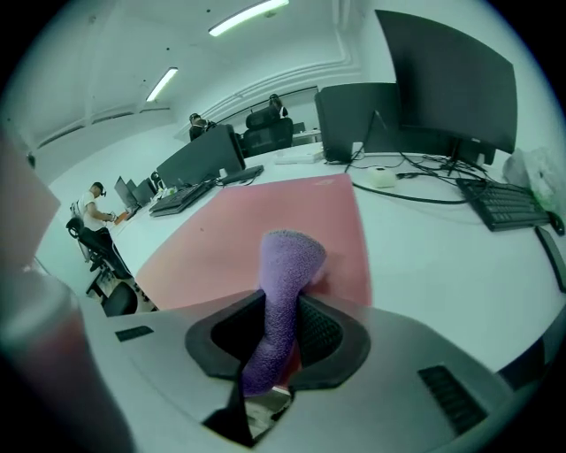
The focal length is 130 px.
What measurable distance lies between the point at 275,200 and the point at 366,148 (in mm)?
388

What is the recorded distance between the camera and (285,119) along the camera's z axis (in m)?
0.966

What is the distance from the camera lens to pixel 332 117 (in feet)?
1.171

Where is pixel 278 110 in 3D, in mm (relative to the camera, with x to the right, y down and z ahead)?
(-18, -964, 930)

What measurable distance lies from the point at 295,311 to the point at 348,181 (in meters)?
0.293

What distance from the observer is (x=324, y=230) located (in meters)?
0.189

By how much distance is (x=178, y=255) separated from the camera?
23.4 centimetres

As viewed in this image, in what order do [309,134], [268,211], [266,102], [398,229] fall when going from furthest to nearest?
[266,102] → [309,134] → [268,211] → [398,229]

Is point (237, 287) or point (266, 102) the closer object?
point (237, 287)

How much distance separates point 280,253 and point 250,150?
138.3 centimetres

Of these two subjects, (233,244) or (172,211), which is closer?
(233,244)

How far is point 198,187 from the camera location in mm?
495

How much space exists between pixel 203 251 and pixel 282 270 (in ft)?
0.619

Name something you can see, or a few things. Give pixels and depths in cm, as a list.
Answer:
- purple cloth [281, 292]: 9.1 cm

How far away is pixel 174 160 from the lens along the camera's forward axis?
67.4 cm

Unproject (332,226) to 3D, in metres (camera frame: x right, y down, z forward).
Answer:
(0.079, 0.003, 0.191)

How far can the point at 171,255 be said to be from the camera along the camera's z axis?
240 mm

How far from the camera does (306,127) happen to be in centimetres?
288.0
